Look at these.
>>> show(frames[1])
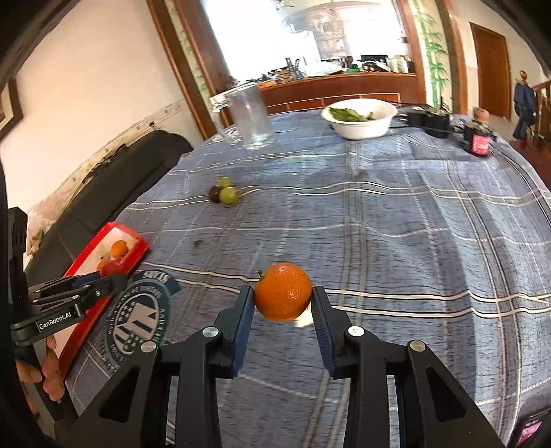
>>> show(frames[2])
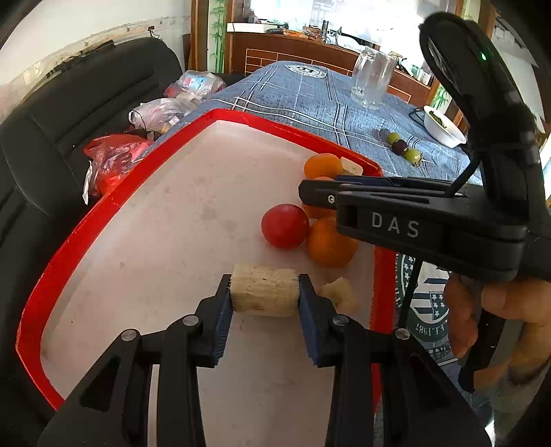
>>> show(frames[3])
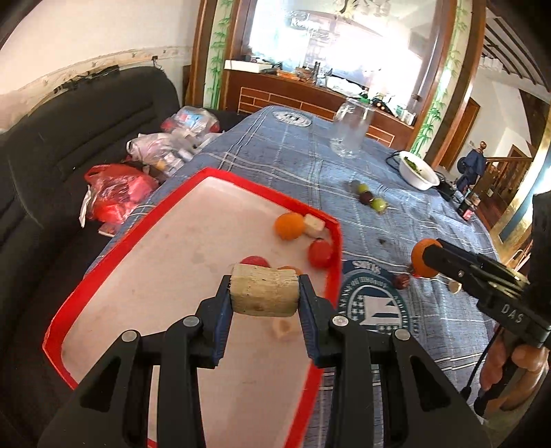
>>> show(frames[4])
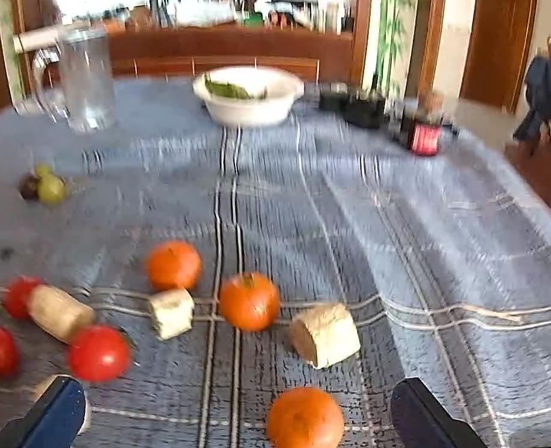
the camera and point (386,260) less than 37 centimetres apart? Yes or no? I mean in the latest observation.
yes
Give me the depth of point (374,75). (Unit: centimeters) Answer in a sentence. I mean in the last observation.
In camera coordinates, point (374,75) has a depth of 126.4 centimetres.
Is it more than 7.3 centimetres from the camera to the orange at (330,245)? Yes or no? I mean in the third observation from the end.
yes
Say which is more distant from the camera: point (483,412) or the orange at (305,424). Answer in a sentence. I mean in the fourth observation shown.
Of point (483,412) and the orange at (305,424), the one with the larger depth is point (483,412).
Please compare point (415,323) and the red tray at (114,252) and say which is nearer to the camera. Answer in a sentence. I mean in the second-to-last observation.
Point (415,323) and the red tray at (114,252) differ in depth, and the closer of them is the red tray at (114,252).
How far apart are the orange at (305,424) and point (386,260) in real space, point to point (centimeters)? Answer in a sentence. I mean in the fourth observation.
From the orange at (305,424) to point (386,260) it is 16.9 centimetres.
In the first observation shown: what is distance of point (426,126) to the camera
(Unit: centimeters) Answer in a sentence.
The estimated depth of point (426,126) from the camera is 31.8 centimetres.
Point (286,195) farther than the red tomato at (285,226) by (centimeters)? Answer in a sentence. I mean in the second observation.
The depth of point (286,195) exceeds that of the red tomato at (285,226) by 5.0 centimetres.
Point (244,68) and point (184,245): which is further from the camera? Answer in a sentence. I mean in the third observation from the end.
Of point (244,68) and point (184,245), the more distant from the viewpoint is point (244,68).
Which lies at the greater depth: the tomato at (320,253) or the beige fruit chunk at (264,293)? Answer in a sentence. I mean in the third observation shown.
Measured from the camera, the farther of the tomato at (320,253) and the beige fruit chunk at (264,293) is the tomato.
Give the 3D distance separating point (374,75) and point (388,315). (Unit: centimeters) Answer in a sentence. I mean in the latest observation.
Measured point to point, point (374,75) and point (388,315) are 125.0 centimetres apart.
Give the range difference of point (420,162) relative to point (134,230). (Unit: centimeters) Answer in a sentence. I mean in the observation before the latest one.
Measured from the camera, point (420,162) sits behind point (134,230) by 32.9 centimetres.
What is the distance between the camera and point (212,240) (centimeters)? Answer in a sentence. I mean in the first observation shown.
From where the picture was taken, point (212,240) is about 25.6 centimetres away.
